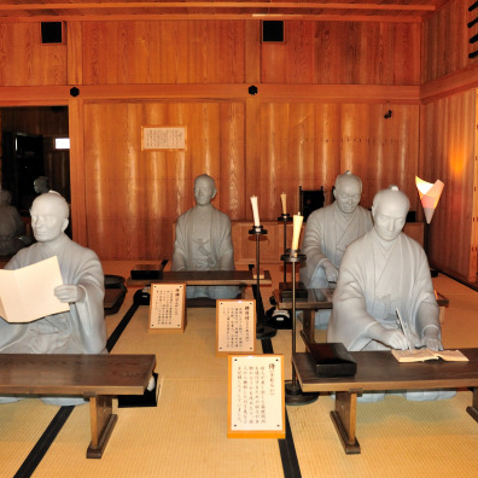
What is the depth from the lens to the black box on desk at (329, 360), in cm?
274.0
